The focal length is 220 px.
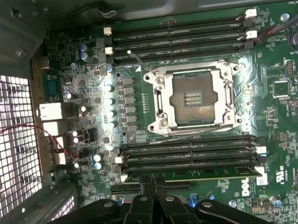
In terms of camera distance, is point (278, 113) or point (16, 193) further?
point (278, 113)

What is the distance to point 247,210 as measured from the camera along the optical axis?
238mm

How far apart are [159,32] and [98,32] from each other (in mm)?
68

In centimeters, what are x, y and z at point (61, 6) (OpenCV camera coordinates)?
(-7.9, -9.5, 19.1)

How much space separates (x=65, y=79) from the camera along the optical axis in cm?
24.0

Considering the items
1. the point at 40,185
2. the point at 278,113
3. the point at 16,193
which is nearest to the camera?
the point at 16,193

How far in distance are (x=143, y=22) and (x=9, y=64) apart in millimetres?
138

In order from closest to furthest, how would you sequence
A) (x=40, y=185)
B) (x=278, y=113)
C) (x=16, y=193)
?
(x=16, y=193), (x=40, y=185), (x=278, y=113)

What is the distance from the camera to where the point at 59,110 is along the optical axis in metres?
0.214

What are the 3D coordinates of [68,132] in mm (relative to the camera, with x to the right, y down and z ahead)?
(-94, 23, 244)

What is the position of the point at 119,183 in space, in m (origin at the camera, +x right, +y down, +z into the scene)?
(-0.035, 0.083, 0.245)

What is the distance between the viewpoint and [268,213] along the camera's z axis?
236 millimetres

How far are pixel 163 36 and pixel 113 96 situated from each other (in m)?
0.084

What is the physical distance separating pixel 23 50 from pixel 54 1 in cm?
5.0

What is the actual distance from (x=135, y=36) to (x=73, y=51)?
72 mm

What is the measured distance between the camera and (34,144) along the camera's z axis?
8.15 inches

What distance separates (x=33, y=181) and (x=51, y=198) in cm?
2.6

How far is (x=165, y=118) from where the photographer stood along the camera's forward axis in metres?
0.234

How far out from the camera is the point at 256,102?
0.758ft

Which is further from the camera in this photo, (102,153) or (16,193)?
(102,153)

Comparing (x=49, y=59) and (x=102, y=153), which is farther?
(x=102, y=153)

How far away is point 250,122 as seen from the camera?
0.763ft

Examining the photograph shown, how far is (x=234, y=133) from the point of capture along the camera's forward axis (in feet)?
0.767
